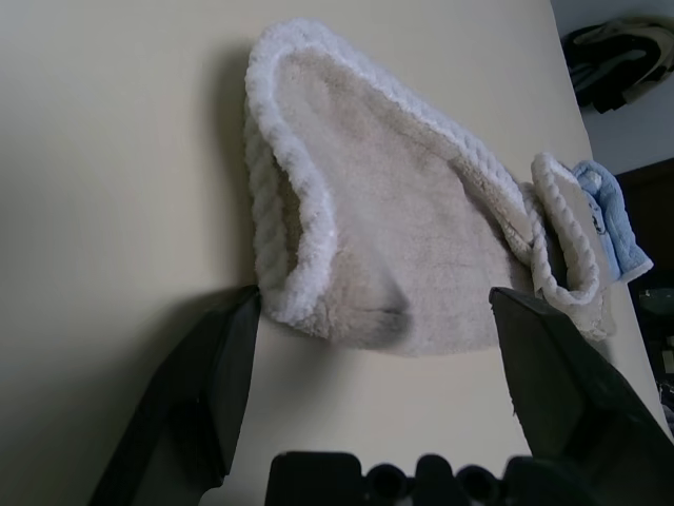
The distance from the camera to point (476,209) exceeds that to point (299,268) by thirteen centimetres.
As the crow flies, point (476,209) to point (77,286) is twenty-one centimetres.
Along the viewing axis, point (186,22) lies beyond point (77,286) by four centimetres.
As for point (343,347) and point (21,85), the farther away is point (343,347).
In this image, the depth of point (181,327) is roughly eleven centimetres.
